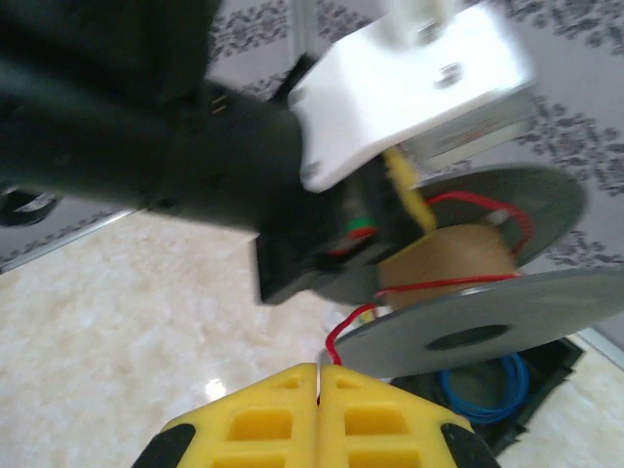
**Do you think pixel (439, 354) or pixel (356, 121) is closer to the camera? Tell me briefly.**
Looks like pixel (356, 121).

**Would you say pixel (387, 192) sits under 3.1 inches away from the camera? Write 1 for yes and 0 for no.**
0

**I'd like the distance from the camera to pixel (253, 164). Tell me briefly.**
Approximately 5.4 inches.

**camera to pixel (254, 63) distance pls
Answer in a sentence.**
Pixel (254, 63) sits about 28.8 inches away.

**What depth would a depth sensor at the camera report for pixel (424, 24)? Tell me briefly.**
Somewhere near 4.8 inches.

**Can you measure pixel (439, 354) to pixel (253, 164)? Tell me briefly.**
8.3 inches or so.

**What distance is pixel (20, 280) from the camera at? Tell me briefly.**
Somewhere near 23.4 inches.

